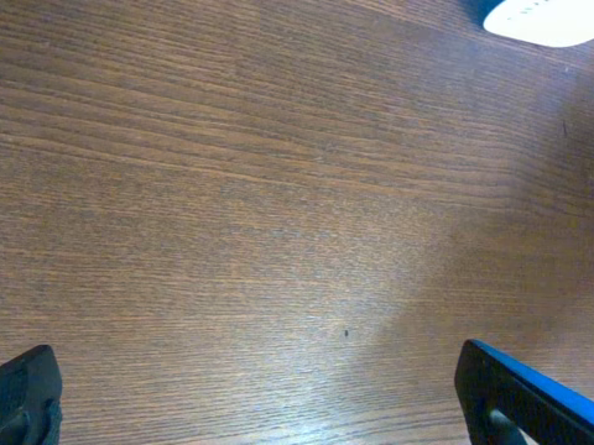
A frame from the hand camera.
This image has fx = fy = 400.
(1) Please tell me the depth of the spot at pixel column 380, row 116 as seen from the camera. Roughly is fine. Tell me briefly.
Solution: The camera is 0.24m from the spot at pixel column 380, row 116.
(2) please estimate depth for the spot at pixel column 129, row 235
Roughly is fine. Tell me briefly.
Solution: The camera is 0.19m from the spot at pixel column 129, row 235.
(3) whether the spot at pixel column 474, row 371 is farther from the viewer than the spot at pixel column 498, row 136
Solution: nope
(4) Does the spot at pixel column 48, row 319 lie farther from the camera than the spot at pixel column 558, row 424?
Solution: yep
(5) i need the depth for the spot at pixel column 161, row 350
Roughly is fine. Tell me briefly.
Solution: 0.19m, roughly.
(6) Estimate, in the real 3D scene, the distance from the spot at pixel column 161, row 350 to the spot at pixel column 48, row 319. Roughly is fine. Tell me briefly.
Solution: Estimated: 0.05m.
